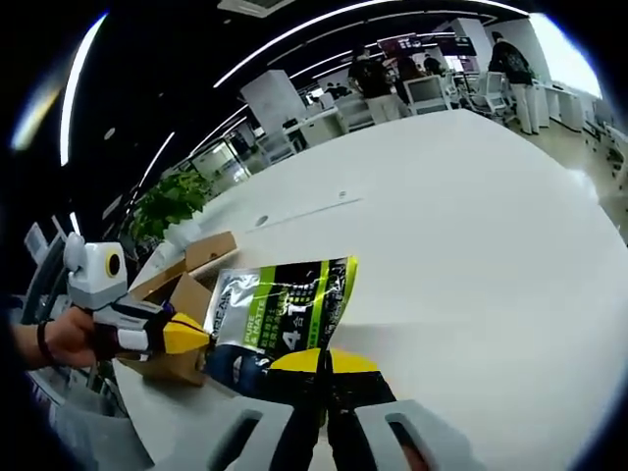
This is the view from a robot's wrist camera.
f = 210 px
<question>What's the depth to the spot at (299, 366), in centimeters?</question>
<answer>Approximately 8.2 cm.</answer>
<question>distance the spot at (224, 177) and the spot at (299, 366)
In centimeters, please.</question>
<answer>Best guess: 559.9 cm.</answer>
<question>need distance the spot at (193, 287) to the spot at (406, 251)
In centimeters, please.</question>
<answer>Looks like 30.2 cm.</answer>
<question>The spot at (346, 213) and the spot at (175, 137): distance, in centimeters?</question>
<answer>About 604.5 cm apart.</answer>
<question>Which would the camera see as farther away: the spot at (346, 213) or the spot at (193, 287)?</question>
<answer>I think the spot at (346, 213).</answer>
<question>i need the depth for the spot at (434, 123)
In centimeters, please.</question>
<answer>Somewhere near 51.9 cm.</answer>
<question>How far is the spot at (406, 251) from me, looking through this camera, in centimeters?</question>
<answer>Close to 22.8 cm.</answer>
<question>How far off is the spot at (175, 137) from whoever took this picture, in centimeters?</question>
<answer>Somewhere near 383.2 cm.</answer>
